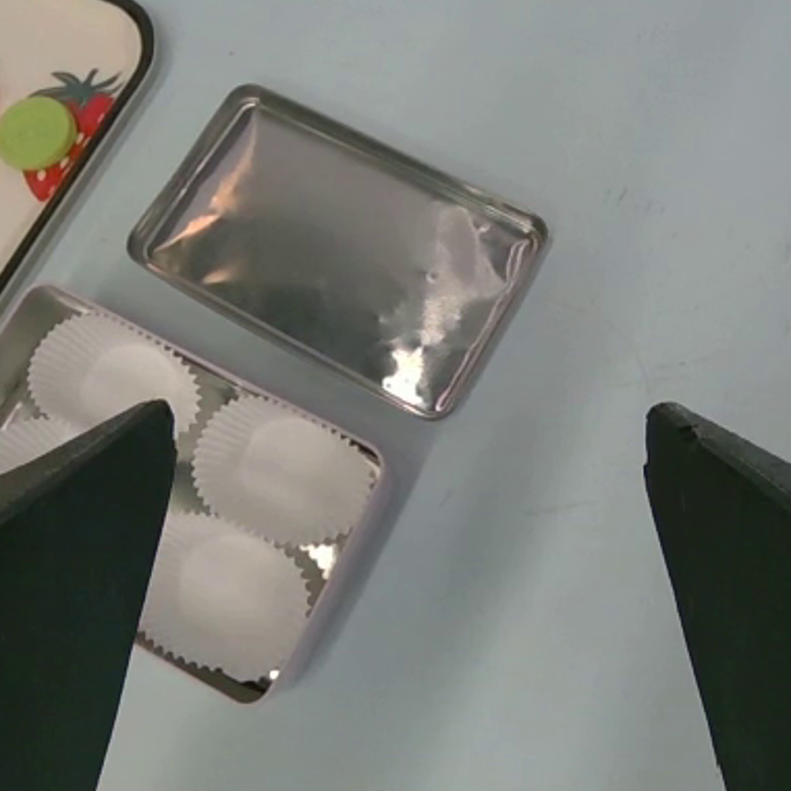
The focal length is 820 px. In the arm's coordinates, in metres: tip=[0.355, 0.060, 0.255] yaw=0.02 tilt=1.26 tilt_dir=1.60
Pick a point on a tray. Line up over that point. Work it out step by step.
Tray: at (32, 21)
Going straight down, the gripper lands at: (440, 552)
Error right in the picture ≈ -0.236 m
Error up in the picture ≈ 0.305 m
Picture right, in the arm's axes = (cos(yaw), sin(yaw)) = (cos(0.02), sin(0.02)) = (1.000, 0.020)
Picture up, in the arm's axes = (-sin(yaw), cos(yaw)) = (-0.020, 1.000)
Move = error right × picture right + error up × picture up = -0.236 × (1.000, 0.020) + 0.305 × (-0.020, 1.000) = (-0.242, 0.300) m
Target = tip + move = (0.355, 0.060) + (-0.242, 0.300) = (0.113, 0.360) m
Length of the move = √((-0.242)² + 0.300²) = 0.385 m
Lined up to begin with (within 0.02 m)? 0.385 ≥ 0.02, so no
